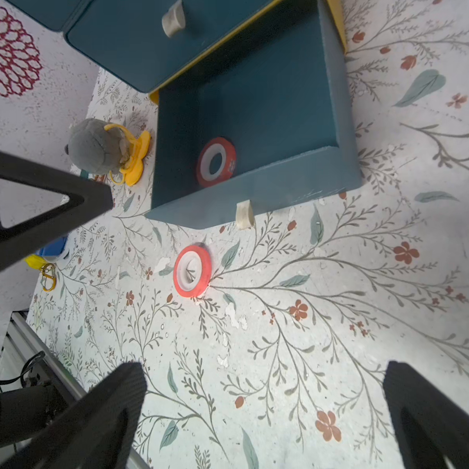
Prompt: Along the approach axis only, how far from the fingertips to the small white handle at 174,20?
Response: 6.2 in

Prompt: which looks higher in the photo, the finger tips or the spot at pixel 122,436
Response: the finger tips

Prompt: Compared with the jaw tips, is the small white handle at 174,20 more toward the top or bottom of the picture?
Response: top

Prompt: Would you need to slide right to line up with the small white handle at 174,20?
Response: no

